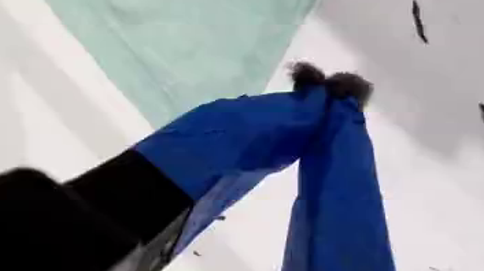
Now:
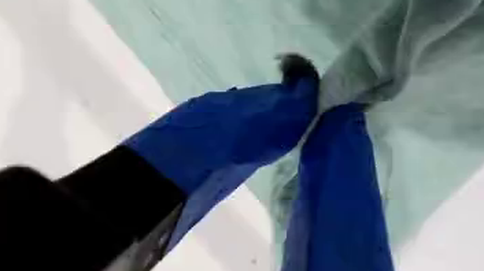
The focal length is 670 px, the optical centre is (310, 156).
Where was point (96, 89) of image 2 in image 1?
[55, 72]
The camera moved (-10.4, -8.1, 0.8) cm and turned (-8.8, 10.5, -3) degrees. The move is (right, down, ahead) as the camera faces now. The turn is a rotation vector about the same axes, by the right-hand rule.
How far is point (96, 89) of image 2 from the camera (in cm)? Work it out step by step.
Same point in image 1: (55, 72)
Lens distortion: small
Without the rotation = (55, 72) rotated by (8.8, -10.5, 3) degrees = (-102, -68)
Shift in x = -102 − 96 = -198 px
Pixels from centre = -102 − 310 = -412 px
Depth = (focal length × move right − pixels from centre × move ahead) ÷ shift = (670 × (-10.4) − (-412) × 0.8) ÷ (-198) = (-6968 − (-329.6)) ÷ (-198) = -6638.4 ÷ (-198) = 33.5 cm
